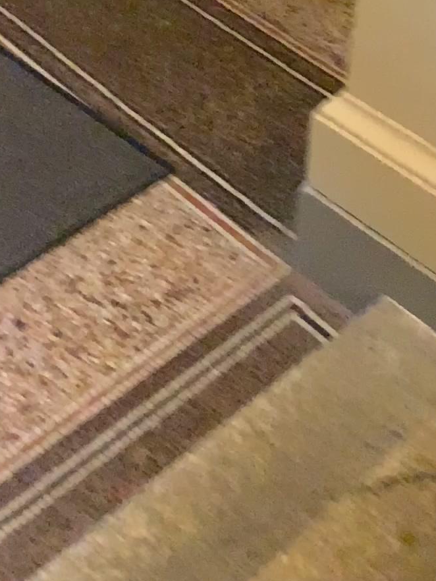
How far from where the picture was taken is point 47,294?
2.55 meters

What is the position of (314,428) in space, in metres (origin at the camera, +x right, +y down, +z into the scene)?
(0.19, 0.28, 2.13)

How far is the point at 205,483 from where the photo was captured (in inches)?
80.5

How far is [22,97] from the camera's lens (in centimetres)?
304

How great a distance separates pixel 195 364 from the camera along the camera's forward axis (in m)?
2.41

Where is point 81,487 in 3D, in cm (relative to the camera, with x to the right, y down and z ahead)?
(-28, 40, 219)

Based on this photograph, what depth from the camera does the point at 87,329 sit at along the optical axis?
97.4 inches

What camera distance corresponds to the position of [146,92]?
307 cm

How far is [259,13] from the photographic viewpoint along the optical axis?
3337mm

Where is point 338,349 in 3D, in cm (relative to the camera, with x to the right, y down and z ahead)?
(26, 13, 226)

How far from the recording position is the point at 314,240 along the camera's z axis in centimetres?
246

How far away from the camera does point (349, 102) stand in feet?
7.02
